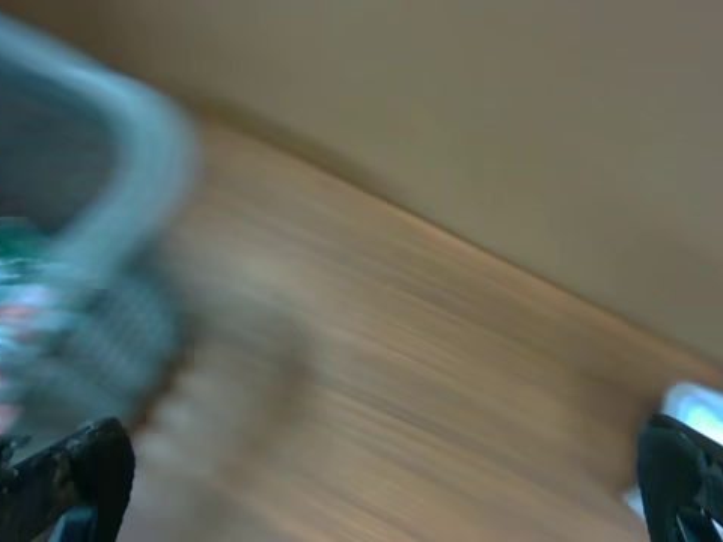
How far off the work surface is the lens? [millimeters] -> 513
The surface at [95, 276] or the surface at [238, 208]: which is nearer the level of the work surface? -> surface at [238, 208]
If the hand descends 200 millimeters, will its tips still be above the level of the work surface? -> Yes
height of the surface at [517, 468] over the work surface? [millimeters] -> 0
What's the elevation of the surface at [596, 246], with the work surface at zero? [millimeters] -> 96
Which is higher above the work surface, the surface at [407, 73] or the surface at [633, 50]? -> surface at [633, 50]
